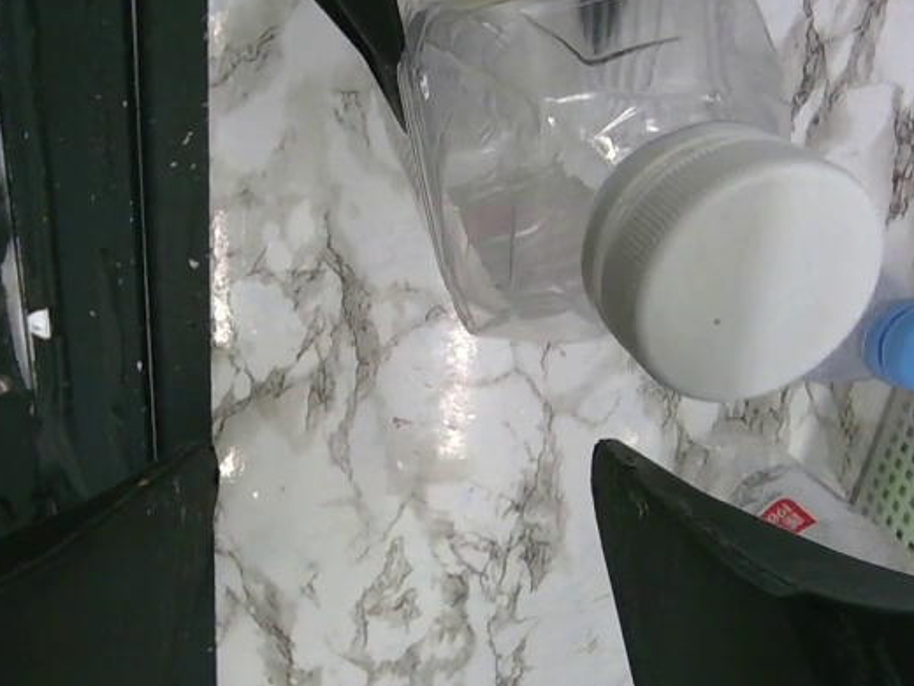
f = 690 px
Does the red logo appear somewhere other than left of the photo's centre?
yes
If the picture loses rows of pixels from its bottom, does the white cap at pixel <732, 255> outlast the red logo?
yes
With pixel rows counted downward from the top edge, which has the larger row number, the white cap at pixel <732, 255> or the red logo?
the red logo
